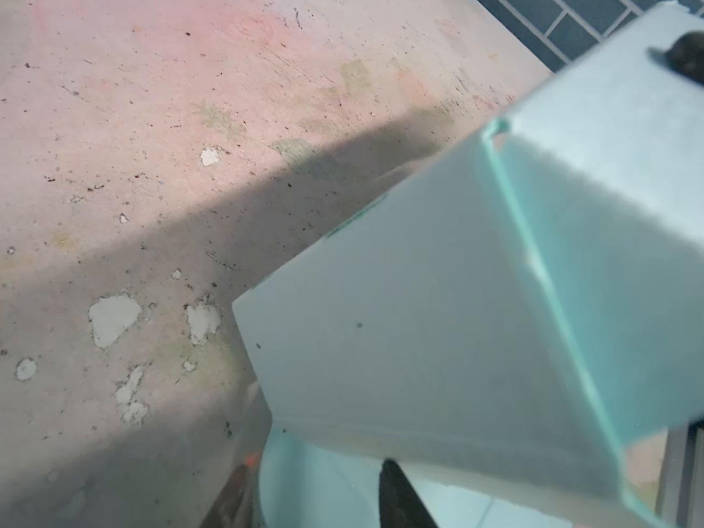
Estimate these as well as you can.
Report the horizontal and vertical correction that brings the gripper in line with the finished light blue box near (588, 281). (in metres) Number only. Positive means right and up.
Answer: (0.037, 0.065)
